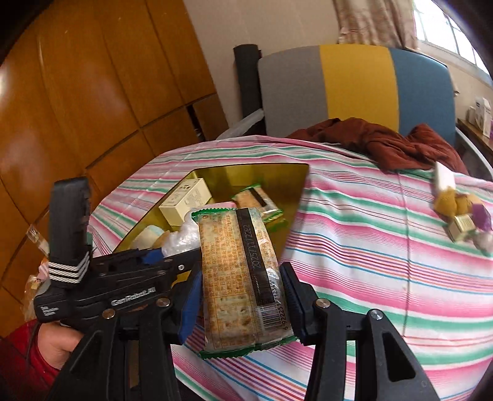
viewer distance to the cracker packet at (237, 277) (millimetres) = 104
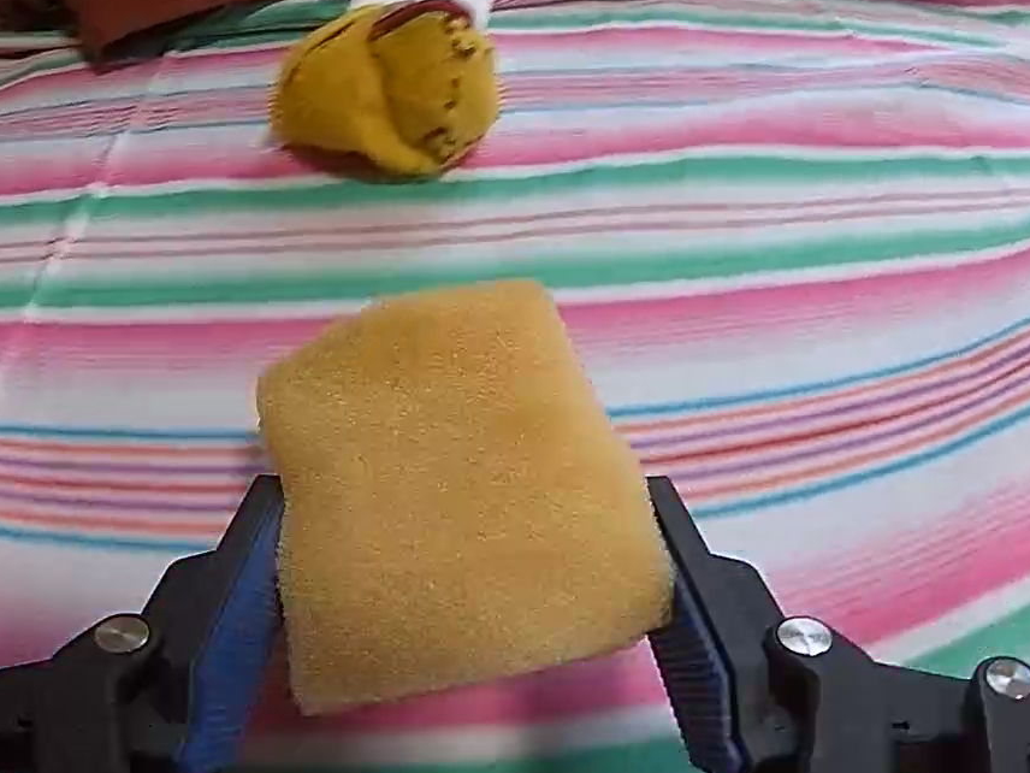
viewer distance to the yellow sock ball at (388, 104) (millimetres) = 230
